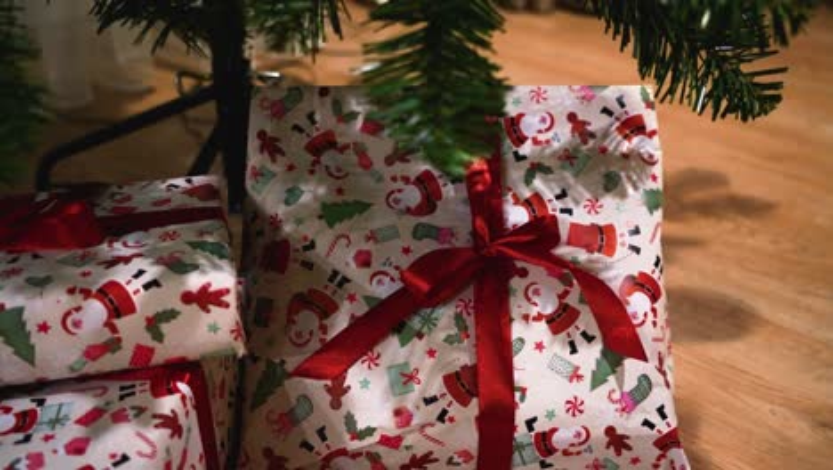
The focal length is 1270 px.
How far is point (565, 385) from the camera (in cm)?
91.9
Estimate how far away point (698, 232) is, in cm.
129.6
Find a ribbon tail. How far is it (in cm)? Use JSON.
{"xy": [358, 337], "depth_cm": 90.9}
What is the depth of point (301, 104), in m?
0.964
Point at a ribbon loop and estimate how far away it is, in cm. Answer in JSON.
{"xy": [440, 275], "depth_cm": 90.6}
